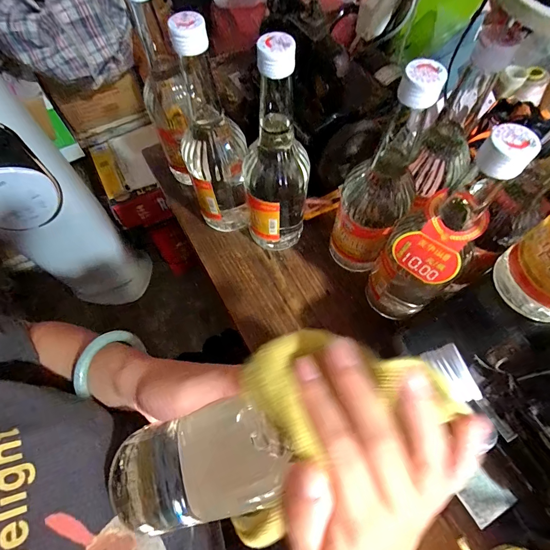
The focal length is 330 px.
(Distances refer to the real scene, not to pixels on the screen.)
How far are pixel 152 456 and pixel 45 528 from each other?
70 millimetres

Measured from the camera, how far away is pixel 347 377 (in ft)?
0.56

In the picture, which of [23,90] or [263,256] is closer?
[263,256]

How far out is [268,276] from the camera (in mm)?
439

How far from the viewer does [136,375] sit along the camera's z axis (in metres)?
0.26

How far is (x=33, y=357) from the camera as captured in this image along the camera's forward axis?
31.8 centimetres

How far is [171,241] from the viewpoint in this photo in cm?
115.9

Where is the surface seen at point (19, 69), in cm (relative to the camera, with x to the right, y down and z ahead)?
(-62.9, -50.6, 81.2)

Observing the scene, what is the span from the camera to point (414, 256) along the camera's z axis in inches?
11.51

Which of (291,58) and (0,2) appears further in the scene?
(0,2)

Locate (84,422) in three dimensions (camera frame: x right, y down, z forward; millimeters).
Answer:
(-152, 117, 262)

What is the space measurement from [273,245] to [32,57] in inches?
26.76

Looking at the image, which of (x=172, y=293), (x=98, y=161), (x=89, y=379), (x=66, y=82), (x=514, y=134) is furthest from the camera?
(x=172, y=293)

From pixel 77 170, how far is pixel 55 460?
0.96 meters

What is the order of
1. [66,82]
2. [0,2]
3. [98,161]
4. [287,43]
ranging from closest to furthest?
[287,43] → [0,2] → [66,82] → [98,161]

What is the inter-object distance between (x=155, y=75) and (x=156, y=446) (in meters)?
0.40

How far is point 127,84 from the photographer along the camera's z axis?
0.92 m

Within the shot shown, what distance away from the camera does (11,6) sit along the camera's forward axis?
2.202 feet

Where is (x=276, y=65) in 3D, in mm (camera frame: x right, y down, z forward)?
(1, -158, 248)

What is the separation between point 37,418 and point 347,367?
0.752ft

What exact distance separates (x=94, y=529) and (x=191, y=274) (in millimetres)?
1077

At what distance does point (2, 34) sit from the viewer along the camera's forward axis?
2.146ft

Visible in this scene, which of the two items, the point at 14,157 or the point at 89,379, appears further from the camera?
the point at 14,157
